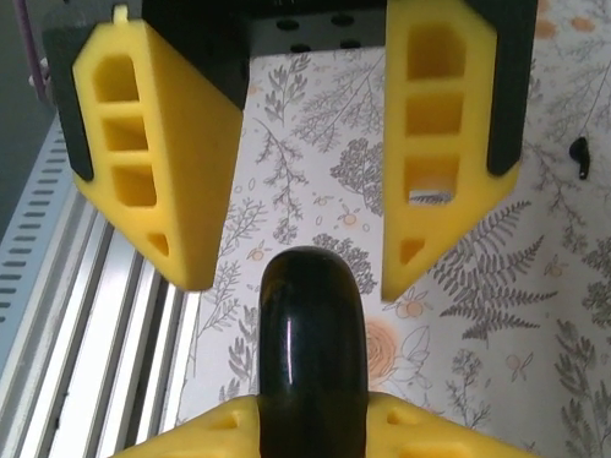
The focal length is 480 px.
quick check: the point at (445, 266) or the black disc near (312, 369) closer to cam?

black disc near (312, 369)

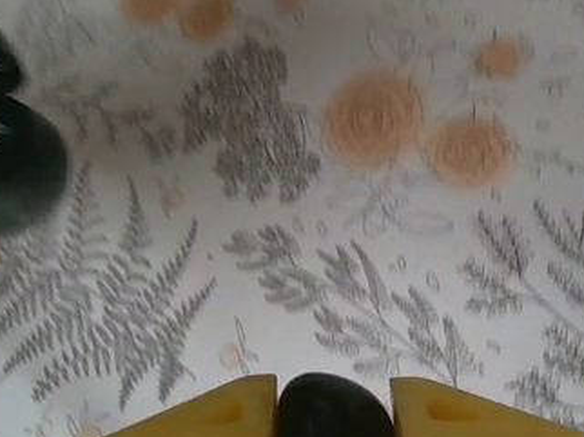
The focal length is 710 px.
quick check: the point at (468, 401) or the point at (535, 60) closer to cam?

point at (468, 401)

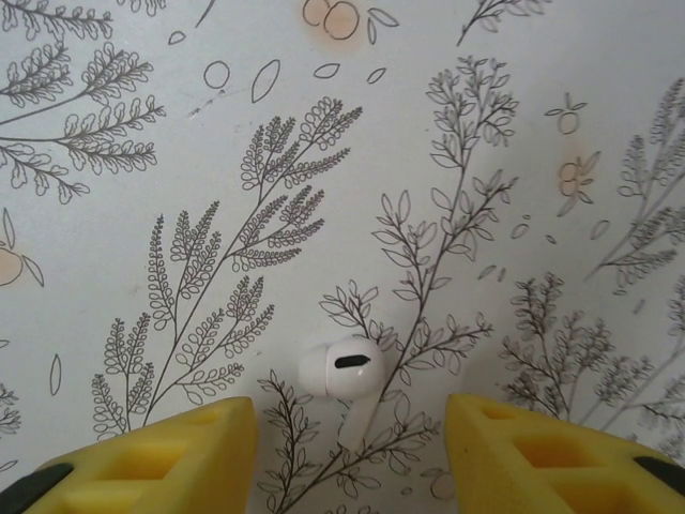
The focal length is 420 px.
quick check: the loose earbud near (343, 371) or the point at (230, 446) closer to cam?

point at (230, 446)

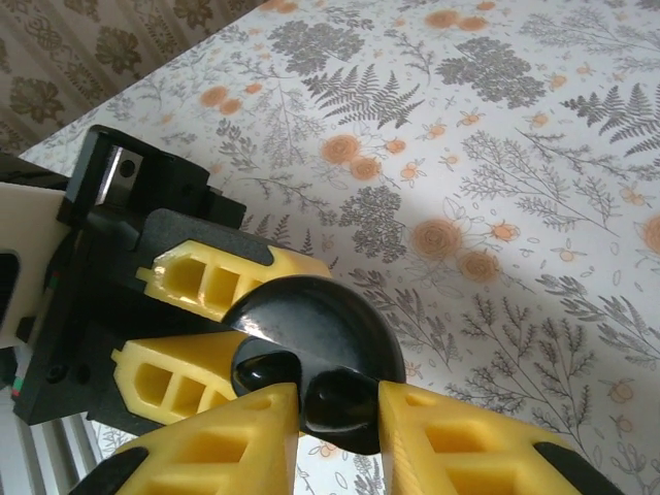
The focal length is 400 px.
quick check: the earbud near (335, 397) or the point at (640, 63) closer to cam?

earbud near (335, 397)

